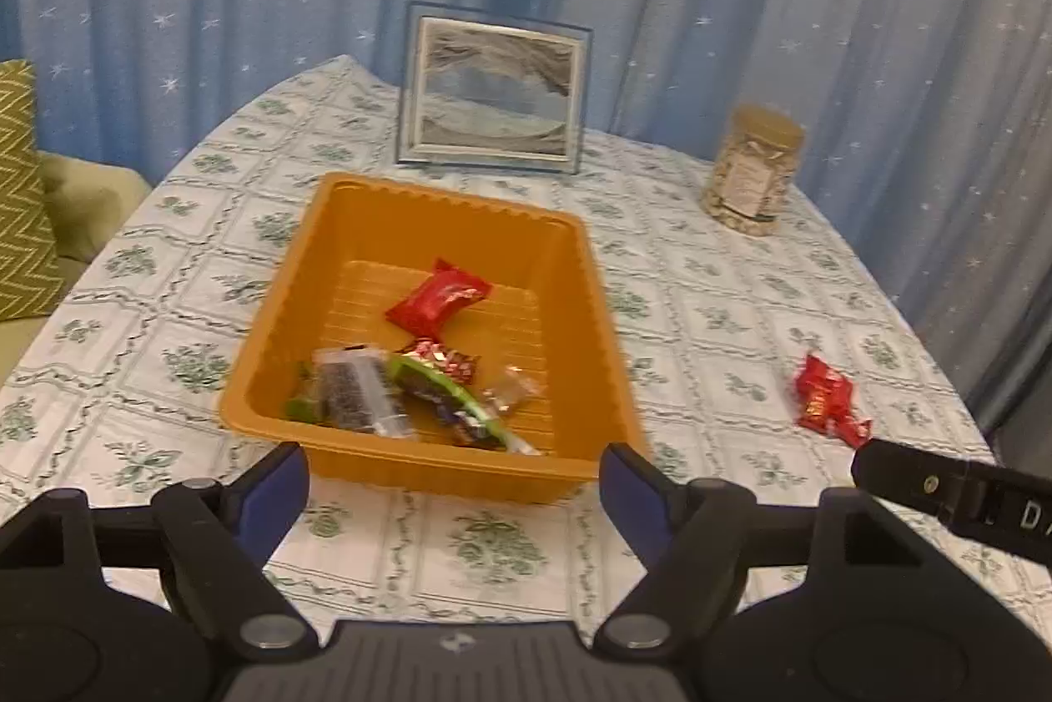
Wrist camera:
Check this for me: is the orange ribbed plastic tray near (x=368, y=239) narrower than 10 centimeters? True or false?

False.

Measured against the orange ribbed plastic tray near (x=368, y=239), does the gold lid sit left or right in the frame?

Right.

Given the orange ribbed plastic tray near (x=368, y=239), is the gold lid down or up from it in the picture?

Up.

